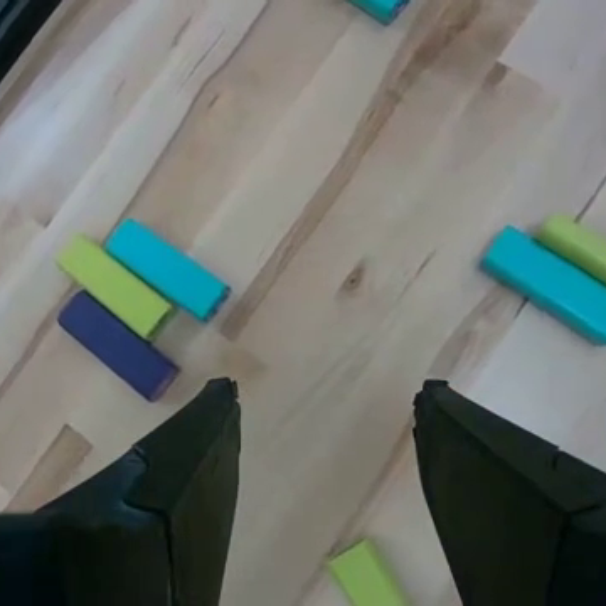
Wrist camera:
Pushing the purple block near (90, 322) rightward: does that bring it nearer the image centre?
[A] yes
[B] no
[A]

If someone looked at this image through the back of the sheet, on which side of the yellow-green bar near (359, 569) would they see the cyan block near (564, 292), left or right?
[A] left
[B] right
[A]

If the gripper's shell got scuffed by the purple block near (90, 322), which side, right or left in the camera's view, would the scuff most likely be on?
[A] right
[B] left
[B]

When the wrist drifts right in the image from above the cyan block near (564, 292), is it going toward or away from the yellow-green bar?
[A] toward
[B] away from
[B]

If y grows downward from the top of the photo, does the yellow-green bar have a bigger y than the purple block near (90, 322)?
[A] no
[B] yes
[B]

